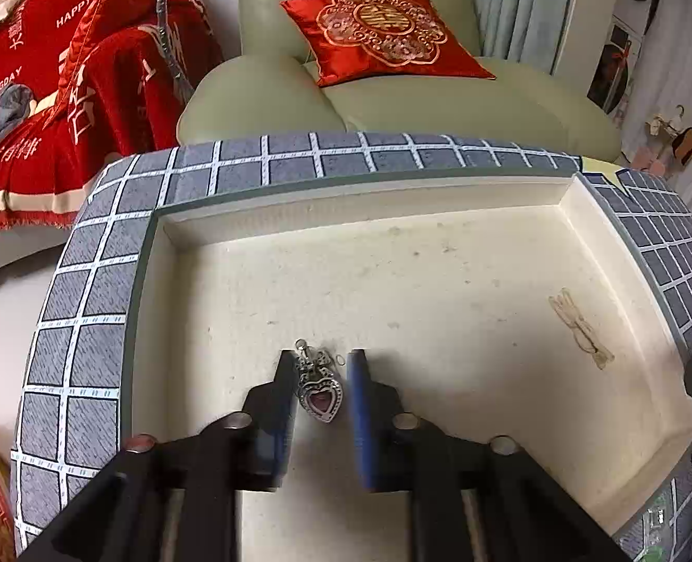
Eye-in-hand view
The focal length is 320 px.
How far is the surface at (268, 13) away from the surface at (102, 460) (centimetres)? They're about 98.0 cm apart.
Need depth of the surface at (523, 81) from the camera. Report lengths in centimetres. Somewhere near 60.7 cm.
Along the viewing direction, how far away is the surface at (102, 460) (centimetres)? Roughly 10.1 cm.
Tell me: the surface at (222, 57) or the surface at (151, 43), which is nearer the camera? The surface at (151, 43) is closest.
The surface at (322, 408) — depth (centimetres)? It's 12.2 cm away.
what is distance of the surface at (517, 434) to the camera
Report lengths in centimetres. Looks like 12.0 cm.
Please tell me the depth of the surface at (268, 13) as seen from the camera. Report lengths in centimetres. 63.3 cm.
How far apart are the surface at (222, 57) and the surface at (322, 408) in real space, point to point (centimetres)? I'd say 139.6 cm.
